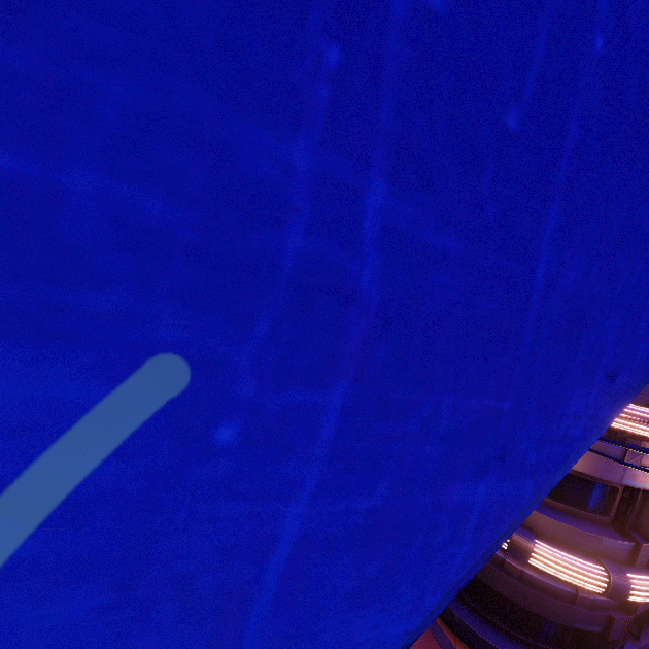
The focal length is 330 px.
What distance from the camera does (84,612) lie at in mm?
585

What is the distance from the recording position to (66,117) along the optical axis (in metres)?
0.45

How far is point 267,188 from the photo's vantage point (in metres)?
0.58

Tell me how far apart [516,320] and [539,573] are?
45.3 feet

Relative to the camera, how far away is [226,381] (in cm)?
61

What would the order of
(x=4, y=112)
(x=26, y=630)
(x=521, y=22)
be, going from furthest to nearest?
(x=521, y=22)
(x=26, y=630)
(x=4, y=112)

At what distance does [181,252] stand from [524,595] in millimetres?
14552

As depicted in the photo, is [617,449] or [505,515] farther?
[617,449]

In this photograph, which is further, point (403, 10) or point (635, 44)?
point (635, 44)

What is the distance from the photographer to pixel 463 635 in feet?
37.0

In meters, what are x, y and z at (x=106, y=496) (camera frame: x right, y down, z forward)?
(-0.37, 0.29, 0.56)

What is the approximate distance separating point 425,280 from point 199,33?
23.6 inches

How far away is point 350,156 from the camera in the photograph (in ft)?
2.06

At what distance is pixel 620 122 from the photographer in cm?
94

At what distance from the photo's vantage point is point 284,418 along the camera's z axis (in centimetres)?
68

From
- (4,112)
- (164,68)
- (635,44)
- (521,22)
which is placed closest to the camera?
(4,112)

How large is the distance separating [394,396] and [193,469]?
0.45 meters

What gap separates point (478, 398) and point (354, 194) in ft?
2.11

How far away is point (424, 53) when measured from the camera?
0.65 m

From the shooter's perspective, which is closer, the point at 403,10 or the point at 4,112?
the point at 4,112

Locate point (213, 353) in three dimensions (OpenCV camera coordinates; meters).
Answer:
(-0.20, 0.05, 0.59)

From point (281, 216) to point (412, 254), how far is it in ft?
1.00

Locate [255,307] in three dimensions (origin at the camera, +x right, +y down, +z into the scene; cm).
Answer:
(-13, -3, 61)
